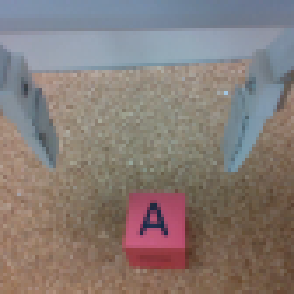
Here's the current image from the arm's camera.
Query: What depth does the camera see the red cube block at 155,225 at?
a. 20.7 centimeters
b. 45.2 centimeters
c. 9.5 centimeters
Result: a
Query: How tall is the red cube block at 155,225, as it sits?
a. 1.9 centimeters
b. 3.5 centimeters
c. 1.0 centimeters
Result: b
